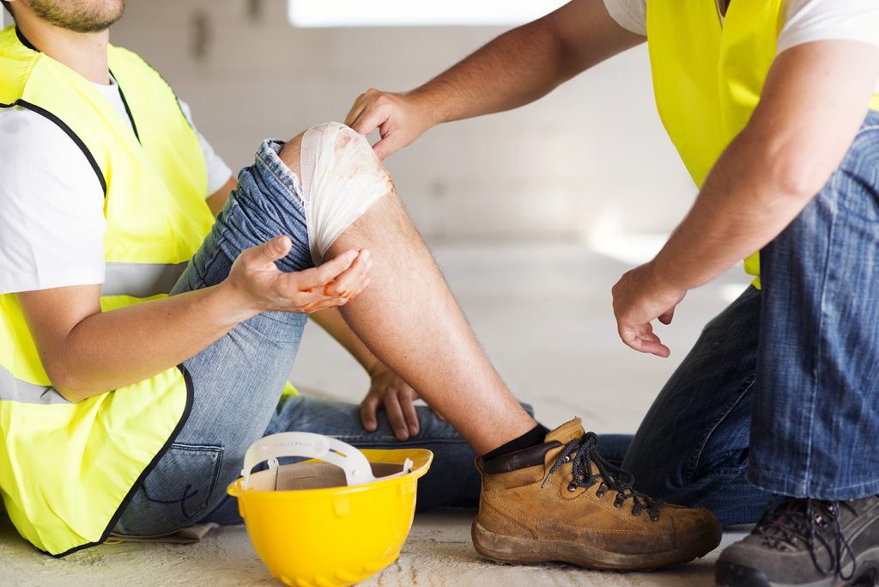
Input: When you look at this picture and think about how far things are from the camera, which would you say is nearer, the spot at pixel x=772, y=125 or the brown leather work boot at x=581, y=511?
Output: spot at pixel x=772, y=125
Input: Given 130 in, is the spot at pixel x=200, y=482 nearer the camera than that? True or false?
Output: True
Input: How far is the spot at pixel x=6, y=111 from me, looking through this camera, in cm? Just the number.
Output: 175.9
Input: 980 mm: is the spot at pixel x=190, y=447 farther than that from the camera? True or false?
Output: True
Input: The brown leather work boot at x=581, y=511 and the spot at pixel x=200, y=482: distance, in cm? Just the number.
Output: 48.5
